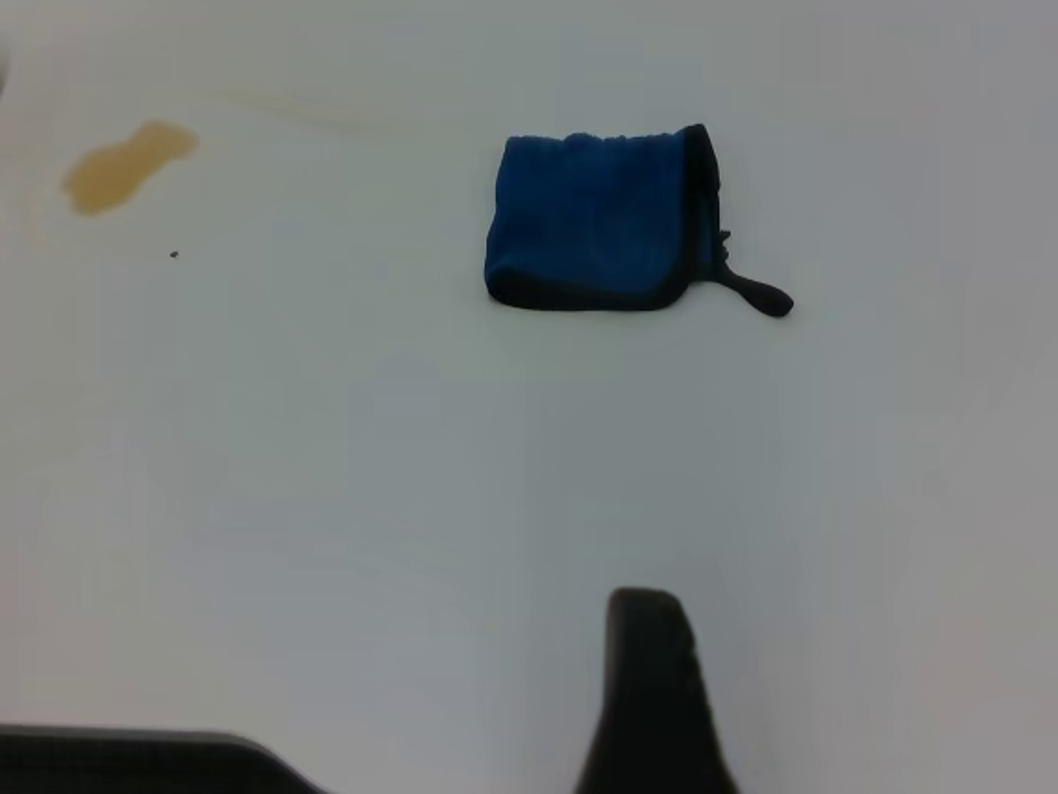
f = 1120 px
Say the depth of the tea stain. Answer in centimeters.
63.0

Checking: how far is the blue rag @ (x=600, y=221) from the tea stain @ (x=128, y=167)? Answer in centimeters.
26.3

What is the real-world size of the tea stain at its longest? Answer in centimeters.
7.8

